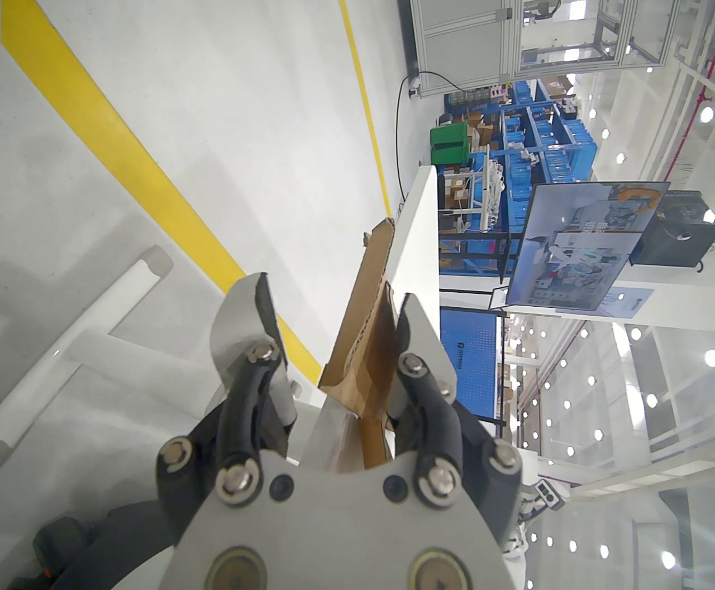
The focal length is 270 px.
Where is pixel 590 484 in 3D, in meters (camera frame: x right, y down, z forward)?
(4.136, 3.067, 4.056)

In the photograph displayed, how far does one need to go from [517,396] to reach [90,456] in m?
7.23

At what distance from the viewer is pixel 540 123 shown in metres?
4.00

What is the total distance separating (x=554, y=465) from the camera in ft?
14.92

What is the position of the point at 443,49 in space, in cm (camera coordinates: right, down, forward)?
(89.4, -220.2, 221.8)

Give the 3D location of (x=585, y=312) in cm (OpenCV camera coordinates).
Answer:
(246.5, 12.5, 258.4)

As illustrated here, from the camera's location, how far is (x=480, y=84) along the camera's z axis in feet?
7.62

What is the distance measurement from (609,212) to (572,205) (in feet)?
0.85

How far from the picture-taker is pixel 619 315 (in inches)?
114.98

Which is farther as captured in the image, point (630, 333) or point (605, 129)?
point (605, 129)

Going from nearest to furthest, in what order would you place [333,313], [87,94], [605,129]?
[87,94] < [333,313] < [605,129]

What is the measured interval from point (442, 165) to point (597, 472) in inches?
217.75

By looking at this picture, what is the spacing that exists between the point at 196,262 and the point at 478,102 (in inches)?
235.01

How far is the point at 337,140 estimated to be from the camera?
1357 millimetres

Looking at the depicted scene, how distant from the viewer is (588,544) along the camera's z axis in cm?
391.0

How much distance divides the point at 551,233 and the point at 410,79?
1956 mm

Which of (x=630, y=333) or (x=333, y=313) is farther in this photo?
(x=630, y=333)

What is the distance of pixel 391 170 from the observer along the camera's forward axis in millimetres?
2189

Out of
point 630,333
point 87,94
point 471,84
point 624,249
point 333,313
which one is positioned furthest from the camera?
point 630,333

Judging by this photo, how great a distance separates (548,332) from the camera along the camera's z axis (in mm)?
5319

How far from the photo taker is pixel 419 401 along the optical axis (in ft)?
0.25

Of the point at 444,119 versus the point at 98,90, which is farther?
the point at 444,119

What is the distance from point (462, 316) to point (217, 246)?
3.92 meters
